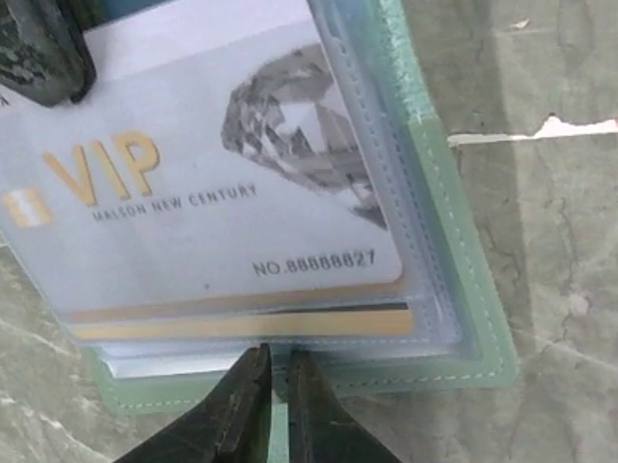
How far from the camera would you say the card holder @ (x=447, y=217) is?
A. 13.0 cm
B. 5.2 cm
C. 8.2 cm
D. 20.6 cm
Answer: A
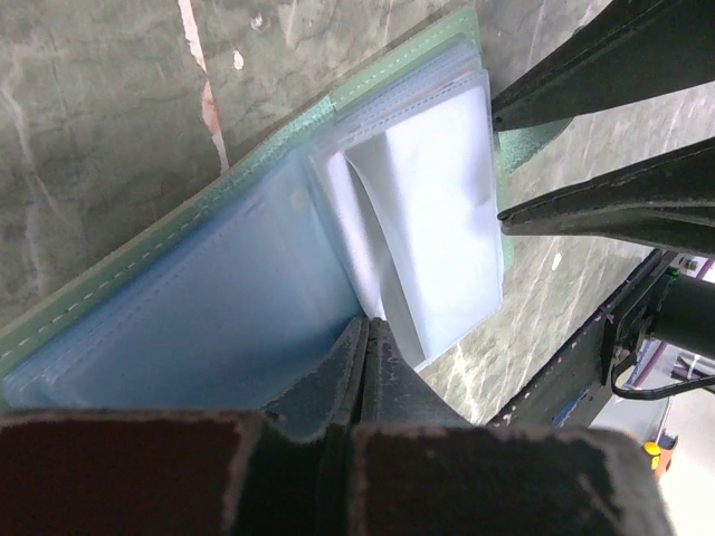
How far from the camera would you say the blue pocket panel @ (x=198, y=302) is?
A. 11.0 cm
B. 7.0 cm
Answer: A
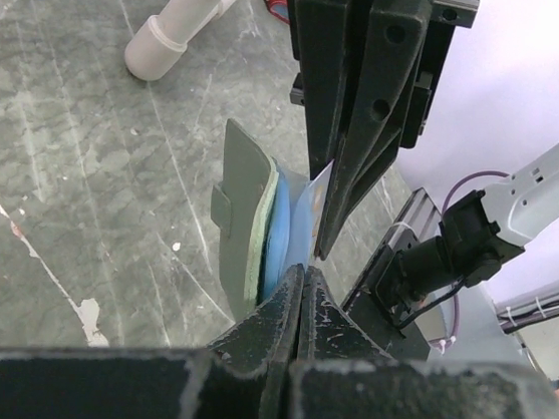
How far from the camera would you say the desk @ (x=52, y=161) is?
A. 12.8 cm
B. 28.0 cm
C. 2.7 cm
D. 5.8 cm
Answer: B
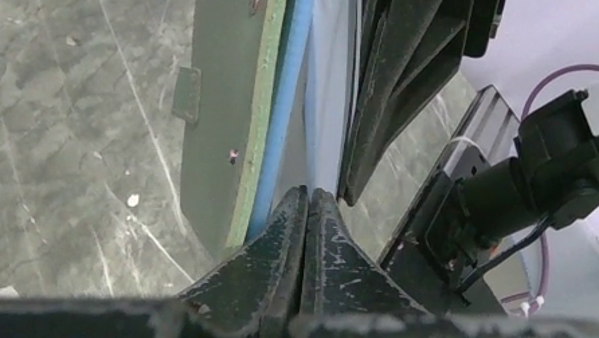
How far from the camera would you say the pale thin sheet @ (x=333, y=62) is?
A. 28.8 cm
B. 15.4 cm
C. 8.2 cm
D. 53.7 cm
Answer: B
